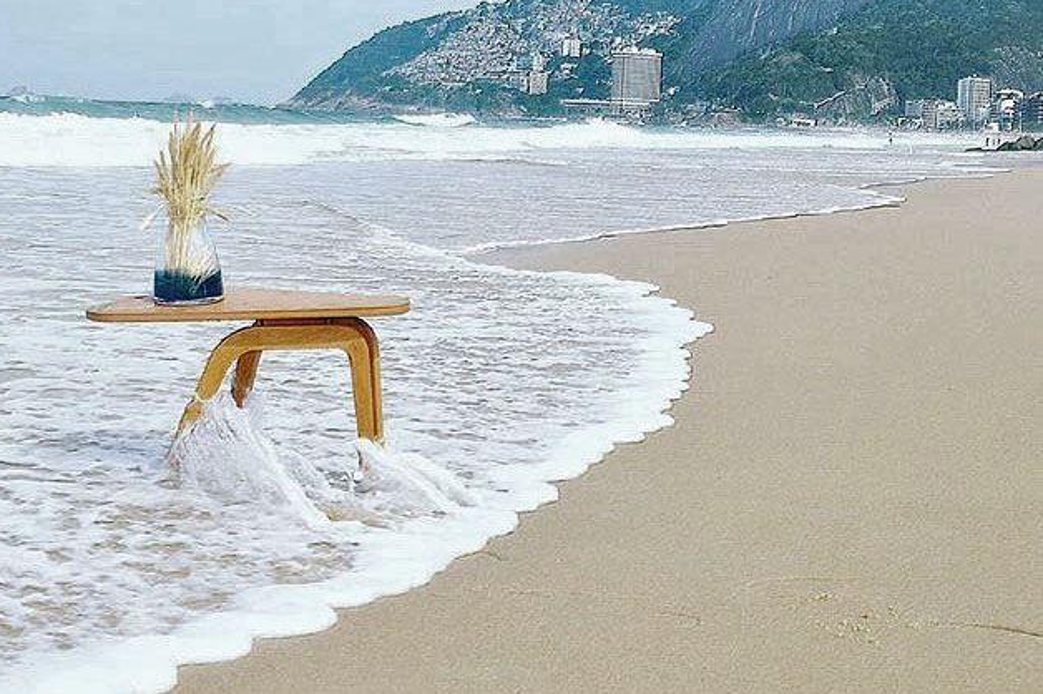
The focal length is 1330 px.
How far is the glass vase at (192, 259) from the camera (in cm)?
365.8
